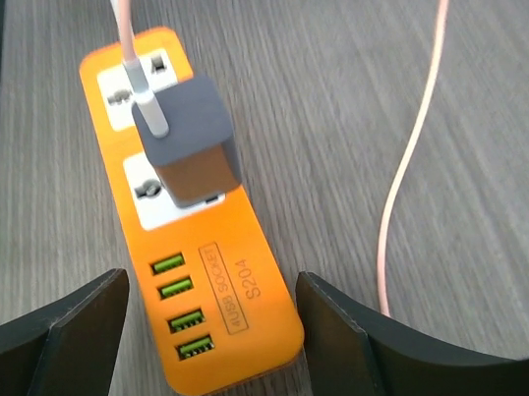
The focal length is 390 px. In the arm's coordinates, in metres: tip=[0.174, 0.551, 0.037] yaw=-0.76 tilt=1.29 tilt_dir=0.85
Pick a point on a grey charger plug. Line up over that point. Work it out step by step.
Grey charger plug: pixel (194, 159)
Going straight down, the gripper lands at: (209, 281)
Gap right in the picture ≈ 0.001 m
Gap up in the picture ≈ 0.025 m
Picture right, in the arm's axes = (cos(yaw), sin(yaw)) = (cos(-0.76), sin(-0.76)) = (0.725, -0.689)
Picture up, in the arm's axes = (-sin(yaw), cos(yaw)) = (0.689, 0.725)
Move = gap right · picture right + gap up · picture up = 0.001 · (0.725, -0.689) + 0.025 · (0.689, 0.725) = (0.018, 0.017) m
New position = tip + move = (0.174, 0.551) + (0.018, 0.017) = (0.192, 0.568) m
Length of the move = √(0.018² + 0.017²) = 0.025 m
Lined up before the move (within 0.02 m)? 0.025 ≥ 0.02, so no
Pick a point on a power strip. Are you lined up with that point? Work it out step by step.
Power strip: pixel (225, 323)
Going straight down, the gripper lands at: (209, 281)
Gap right in the picture ≈ 0.008 m
Gap up in the picture ≈ -0.019 m
Picture right, in the arm's axes = (cos(yaw), sin(yaw)) = (cos(-0.76), sin(-0.76)) = (0.725, -0.689)
Picture up, in the arm's axes = (-sin(yaw), cos(yaw)) = (0.689, 0.725)
Move = gap right · picture right + gap up · picture up = 0.008 · (0.725, -0.689) + (-0.019) · (0.689, 0.725) = (-0.007, -0.019) m
New position = tip + move = (0.174, 0.551) + (-0.007, -0.019) = (0.167, 0.532) m
Length of the move = √((-0.007)² + (-0.019)²) = 0.02025 m
Lined up (within 0.02 m)? 0.02025 ≥ 0.02, so no
